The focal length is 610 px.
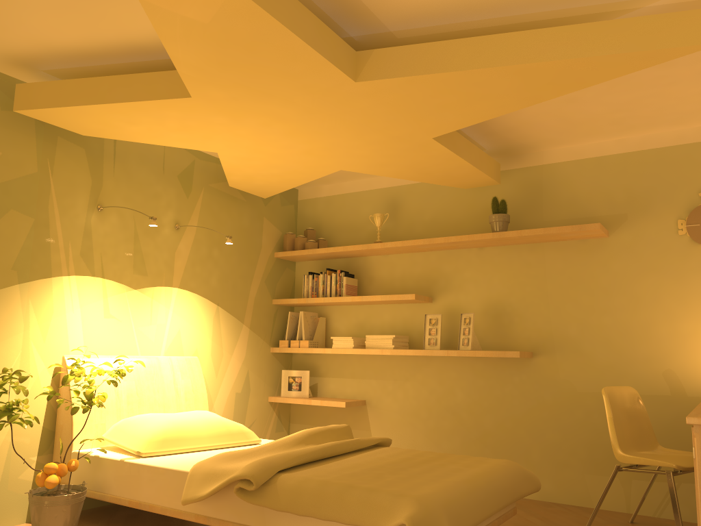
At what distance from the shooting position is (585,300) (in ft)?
13.3

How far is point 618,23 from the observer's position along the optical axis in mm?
2467

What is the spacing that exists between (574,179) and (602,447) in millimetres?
1787

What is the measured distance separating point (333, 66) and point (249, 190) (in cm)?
216

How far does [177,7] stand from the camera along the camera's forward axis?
86.3 inches

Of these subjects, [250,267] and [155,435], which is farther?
[250,267]

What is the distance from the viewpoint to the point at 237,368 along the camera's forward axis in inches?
185

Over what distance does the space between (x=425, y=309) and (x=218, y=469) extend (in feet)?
7.75

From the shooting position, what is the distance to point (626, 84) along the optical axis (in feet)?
10.7

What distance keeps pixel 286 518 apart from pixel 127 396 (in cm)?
162

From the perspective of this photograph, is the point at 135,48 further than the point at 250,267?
No

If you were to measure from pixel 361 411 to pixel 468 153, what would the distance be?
2223 millimetres

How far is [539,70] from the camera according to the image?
2.61 metres

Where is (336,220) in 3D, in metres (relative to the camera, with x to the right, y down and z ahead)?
(-0.12, -0.36, 5.23)

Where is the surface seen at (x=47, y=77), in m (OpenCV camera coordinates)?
(-1.66, -1.02, 3.33)

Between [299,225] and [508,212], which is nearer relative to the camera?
[508,212]

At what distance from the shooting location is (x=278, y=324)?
516 cm

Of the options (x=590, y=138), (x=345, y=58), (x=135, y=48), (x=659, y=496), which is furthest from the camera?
(x=590, y=138)

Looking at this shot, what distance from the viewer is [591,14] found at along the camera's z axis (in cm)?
262

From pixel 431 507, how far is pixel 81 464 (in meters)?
2.02

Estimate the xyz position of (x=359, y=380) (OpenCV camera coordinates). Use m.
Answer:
(0.07, 0.95, 4.90)

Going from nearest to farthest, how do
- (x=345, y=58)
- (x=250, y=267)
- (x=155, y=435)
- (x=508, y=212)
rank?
(x=345, y=58)
(x=155, y=435)
(x=508, y=212)
(x=250, y=267)

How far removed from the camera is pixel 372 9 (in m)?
2.61
